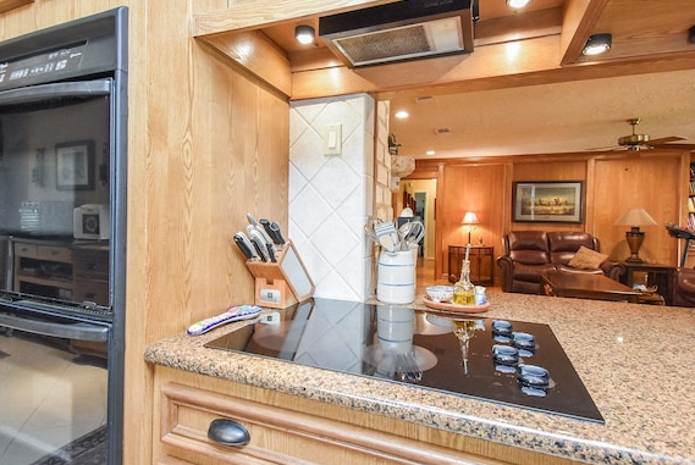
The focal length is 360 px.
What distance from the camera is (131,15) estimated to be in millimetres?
830

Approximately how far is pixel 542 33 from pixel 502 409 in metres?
0.98

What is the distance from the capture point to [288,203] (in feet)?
4.34

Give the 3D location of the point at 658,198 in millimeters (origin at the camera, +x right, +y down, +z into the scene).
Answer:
(4493, -493, 5017)

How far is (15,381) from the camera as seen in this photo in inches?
37.2

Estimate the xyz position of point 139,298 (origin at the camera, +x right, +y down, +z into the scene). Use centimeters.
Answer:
(-46, 15, 81)

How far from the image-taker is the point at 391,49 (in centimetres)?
100

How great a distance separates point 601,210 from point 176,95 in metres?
6.13

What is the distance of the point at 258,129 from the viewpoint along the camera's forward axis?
1.15 metres

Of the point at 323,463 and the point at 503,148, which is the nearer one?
the point at 323,463

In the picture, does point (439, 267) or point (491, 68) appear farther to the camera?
point (439, 267)

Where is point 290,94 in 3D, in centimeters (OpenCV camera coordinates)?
(-20, -49, 128)

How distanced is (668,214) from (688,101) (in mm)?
2777

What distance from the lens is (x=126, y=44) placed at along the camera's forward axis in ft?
2.72

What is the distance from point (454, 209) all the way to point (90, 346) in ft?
19.0

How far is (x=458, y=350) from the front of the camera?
0.79m

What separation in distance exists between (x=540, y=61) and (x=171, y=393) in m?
1.25

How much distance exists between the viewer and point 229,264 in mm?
1051

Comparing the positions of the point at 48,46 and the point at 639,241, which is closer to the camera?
the point at 48,46

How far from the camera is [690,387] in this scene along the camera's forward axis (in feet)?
1.96

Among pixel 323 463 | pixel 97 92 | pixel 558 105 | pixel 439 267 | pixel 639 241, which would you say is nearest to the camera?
pixel 323 463

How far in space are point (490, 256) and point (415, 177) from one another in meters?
1.87

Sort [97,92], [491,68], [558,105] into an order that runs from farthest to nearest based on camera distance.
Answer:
1. [558,105]
2. [491,68]
3. [97,92]
